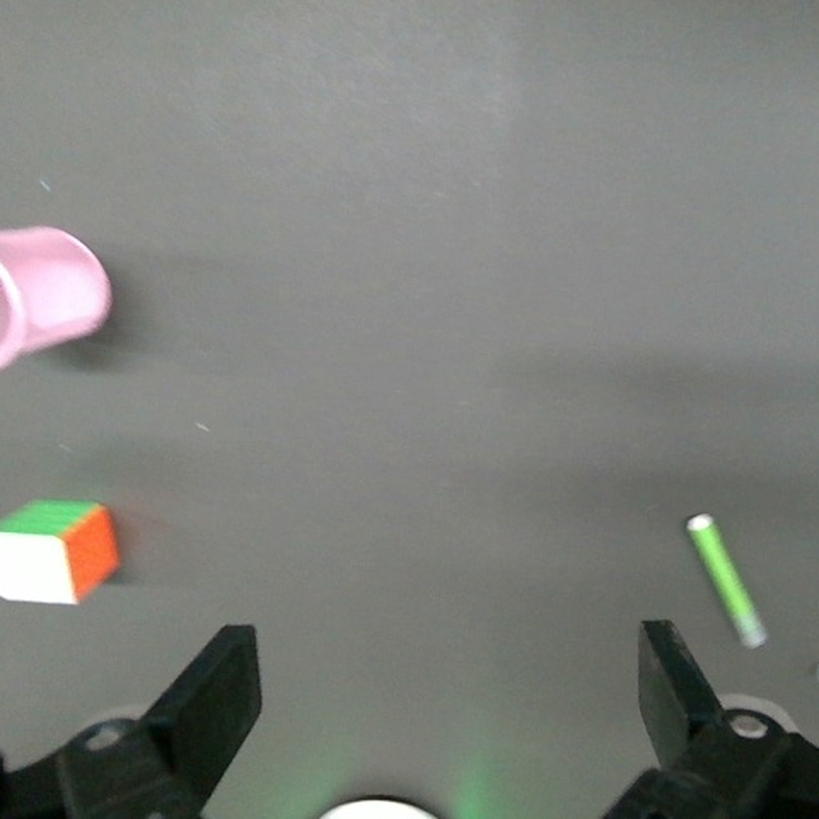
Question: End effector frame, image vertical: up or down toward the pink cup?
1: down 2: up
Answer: 2: up

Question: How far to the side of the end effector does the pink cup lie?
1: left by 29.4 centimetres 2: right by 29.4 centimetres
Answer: 1: left by 29.4 centimetres

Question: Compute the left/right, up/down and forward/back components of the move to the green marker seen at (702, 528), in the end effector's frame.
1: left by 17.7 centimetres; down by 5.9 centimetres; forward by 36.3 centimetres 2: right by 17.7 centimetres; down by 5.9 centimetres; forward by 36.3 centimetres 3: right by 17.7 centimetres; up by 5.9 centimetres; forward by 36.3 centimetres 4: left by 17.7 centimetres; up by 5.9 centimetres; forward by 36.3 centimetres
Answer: 2: right by 17.7 centimetres; down by 5.9 centimetres; forward by 36.3 centimetres

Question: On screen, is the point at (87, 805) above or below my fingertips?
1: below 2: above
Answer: 1: below

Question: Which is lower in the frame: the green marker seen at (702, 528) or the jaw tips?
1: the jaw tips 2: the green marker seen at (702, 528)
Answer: 1: the jaw tips

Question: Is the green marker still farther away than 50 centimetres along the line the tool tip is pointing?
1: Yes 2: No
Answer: 2: No

